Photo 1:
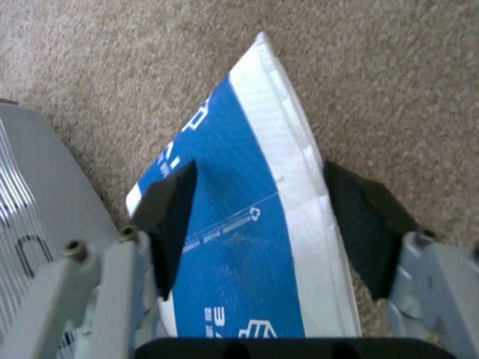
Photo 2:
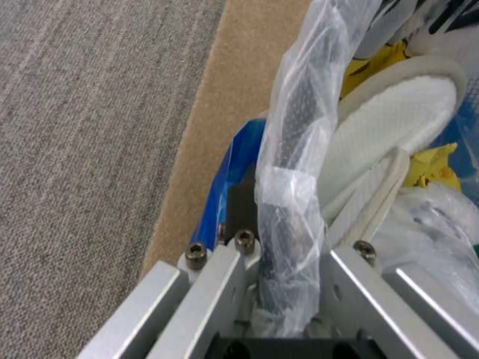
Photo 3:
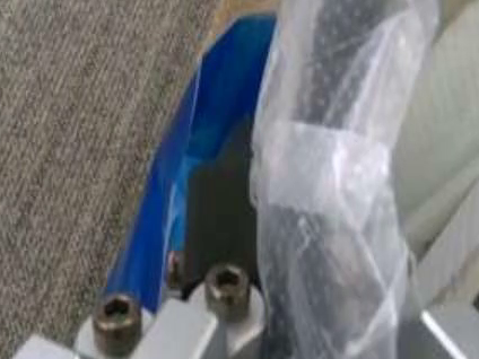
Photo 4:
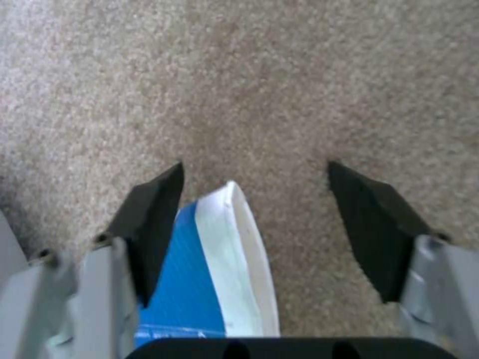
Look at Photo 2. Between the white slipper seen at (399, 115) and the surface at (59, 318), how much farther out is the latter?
The surface at (59, 318) sits 15.7 centimeters further back.
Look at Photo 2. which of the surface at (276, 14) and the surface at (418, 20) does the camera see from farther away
The surface at (276, 14) is the farther one.
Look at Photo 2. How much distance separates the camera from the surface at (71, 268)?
32.7 centimeters, roughly.
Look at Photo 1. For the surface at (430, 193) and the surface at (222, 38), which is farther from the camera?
Probably the surface at (222, 38).
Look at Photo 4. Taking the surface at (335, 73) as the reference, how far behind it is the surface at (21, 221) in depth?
Roughly 9.4 centimeters farther from the camera.
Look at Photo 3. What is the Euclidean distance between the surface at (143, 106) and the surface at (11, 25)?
The distance is about 12.1 centimeters.
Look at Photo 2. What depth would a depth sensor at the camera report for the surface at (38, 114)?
About 37.0 centimeters.
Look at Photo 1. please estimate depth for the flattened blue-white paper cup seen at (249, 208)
The depth is 13.3 centimeters.
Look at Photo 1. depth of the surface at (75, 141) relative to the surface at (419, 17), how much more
About 11.4 centimeters.
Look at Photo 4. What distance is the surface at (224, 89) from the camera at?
Close to 14.5 centimeters.
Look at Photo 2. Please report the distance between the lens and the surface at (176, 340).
6.2 centimeters or so.
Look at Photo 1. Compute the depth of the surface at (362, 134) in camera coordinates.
It's about 12.1 centimeters away.
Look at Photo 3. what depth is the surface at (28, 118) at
Estimated at 43.5 centimeters.
